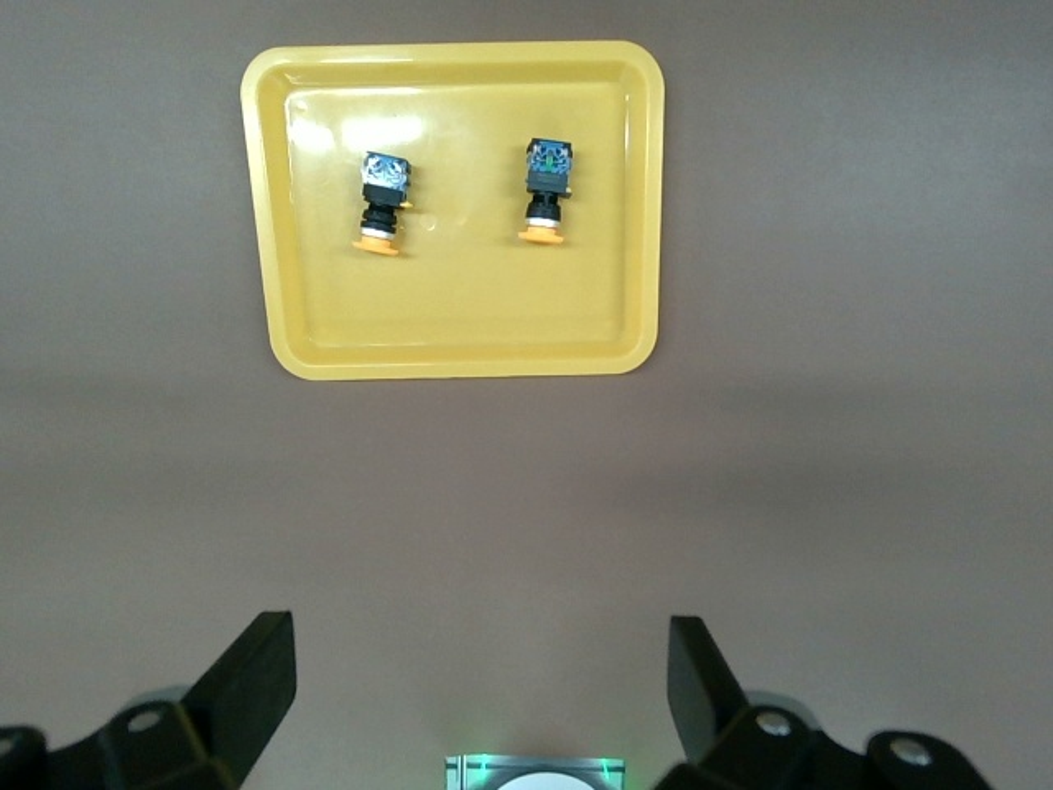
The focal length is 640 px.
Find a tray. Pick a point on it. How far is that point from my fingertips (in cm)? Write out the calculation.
Where the fingertips would meet: at (488, 629), depth ~ 16.4 cm
Tray: at (272, 315), depth ~ 54.2 cm
Forward = object depth - fingertip depth = 54.2 - 16.4 = 37.8 cm
Right of the fingertips ~ -21.0 cm
Down from the fingertips ~ -13.0 cm
Total distance = sqrt(forward**2 + right**2 + down**2) = sqrt(37.8**2 + (-21.0)**2 + (-13.0)**2) = 45.2 cm
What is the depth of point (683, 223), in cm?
55.2
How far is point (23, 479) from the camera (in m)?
0.607
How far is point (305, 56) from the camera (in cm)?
49.1
